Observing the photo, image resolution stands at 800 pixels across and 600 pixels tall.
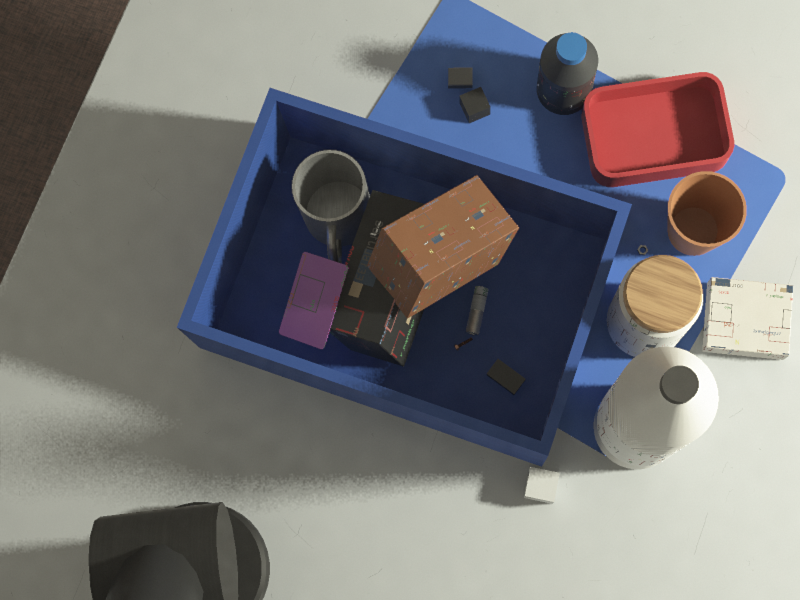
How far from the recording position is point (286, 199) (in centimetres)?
151.7

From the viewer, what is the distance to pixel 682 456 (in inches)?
56.93

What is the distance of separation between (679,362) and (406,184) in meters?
0.431

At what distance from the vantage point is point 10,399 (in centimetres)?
149.2

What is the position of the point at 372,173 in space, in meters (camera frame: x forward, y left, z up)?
(1.518, 0.030, 0.136)

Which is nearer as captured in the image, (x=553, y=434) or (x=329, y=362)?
(x=553, y=434)

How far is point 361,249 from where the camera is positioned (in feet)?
4.585

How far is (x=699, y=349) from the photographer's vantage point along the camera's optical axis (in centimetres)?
146.7

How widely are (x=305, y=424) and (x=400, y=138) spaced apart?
12.40 inches

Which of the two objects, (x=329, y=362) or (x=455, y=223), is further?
(x=329, y=362)

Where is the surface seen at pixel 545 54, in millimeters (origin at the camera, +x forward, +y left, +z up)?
(1441, -149, 251)

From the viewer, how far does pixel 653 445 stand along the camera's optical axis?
1.223 m

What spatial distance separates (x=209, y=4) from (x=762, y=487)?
792 millimetres

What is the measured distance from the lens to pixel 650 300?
1327 mm

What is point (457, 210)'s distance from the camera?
1347 mm

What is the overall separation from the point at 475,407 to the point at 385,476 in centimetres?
11.7
